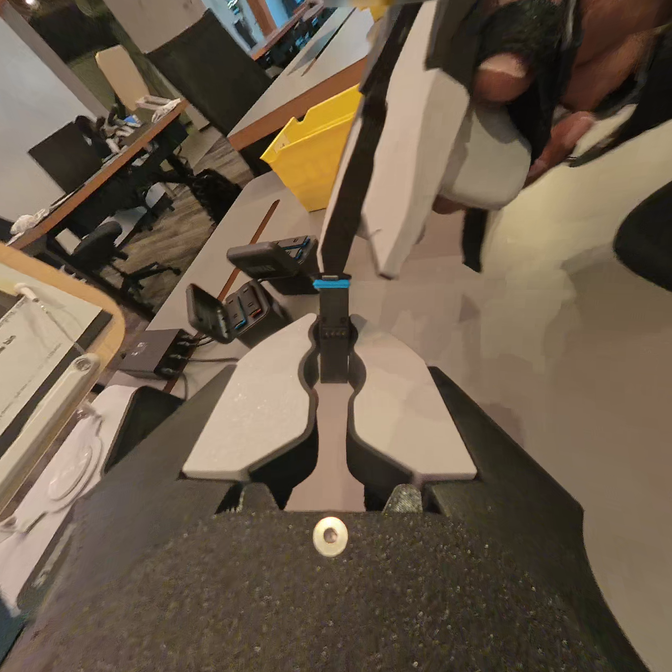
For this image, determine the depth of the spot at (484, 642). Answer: 38 millimetres
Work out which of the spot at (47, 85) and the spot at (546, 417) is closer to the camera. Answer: The spot at (546, 417)
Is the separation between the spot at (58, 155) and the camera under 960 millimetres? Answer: No
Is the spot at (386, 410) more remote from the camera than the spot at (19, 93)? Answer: No
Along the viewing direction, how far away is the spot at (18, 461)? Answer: 224 millimetres
